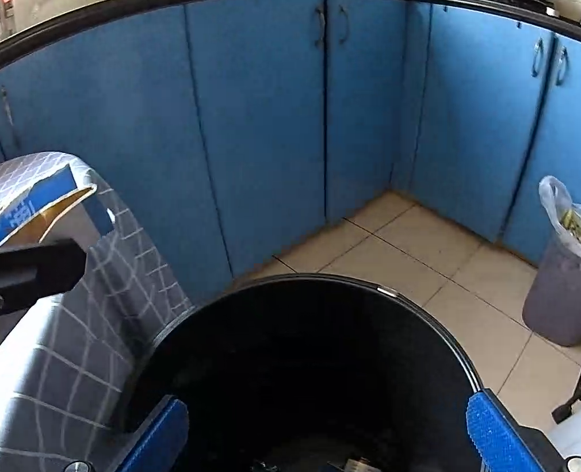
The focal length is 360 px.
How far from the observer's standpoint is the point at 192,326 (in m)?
0.236

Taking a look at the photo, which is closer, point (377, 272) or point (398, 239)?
point (377, 272)

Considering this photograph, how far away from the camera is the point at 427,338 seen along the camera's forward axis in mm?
212

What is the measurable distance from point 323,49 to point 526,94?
552 millimetres

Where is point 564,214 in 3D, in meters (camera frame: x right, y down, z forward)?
(0.672, -0.084, 0.687)

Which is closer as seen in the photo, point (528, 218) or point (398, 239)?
point (528, 218)

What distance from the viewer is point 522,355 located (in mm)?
738

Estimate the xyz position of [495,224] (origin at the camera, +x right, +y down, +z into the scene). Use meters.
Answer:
(0.662, -0.059, 1.017)

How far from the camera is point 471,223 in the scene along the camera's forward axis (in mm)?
1096

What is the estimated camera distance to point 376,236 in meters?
1.144

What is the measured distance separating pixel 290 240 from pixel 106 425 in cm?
90.5

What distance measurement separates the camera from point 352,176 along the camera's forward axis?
1.125 meters

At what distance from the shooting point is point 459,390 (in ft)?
0.609

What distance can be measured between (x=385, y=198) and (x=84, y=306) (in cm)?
124.9

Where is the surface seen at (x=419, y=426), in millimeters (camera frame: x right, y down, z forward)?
(105, 155, 245)

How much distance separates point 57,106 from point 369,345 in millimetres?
589

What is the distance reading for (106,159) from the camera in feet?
1.906

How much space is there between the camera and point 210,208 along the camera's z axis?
80.8 cm

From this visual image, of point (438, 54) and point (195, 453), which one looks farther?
point (438, 54)

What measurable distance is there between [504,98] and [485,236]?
18.81 inches

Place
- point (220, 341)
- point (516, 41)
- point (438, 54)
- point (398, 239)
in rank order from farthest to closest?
point (398, 239) > point (438, 54) > point (516, 41) > point (220, 341)

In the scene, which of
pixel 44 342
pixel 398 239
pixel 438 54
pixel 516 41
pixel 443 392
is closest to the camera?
pixel 44 342

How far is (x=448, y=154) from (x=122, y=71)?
0.961m
